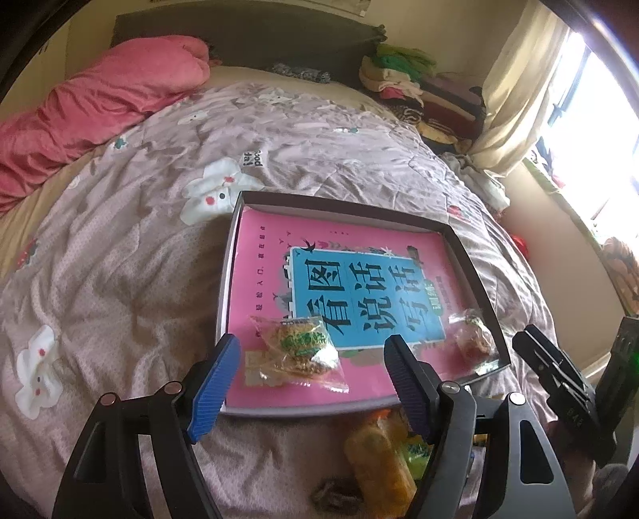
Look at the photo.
Figure out whether the green-labelled packet at (304, 347) or the pink book at (280, 260) is nearer the camera.
1. the pink book 2. the green-labelled packet
Answer: 2.
Figure out whether the shallow box at (455, 261) or the red-labelled packet at (473, 333) is nearer the camera.
1. the red-labelled packet 2. the shallow box
Answer: 1.
Figure out whether the surface at (192, 81) or the orange packet at (380, 463) is nearer the camera.
1. the orange packet at (380, 463) 2. the surface at (192, 81)
Answer: 1.
Figure out whether the surface at (183, 91) or the surface at (346, 228) is nearer the camera.
1. the surface at (346, 228) 2. the surface at (183, 91)
Answer: 1.
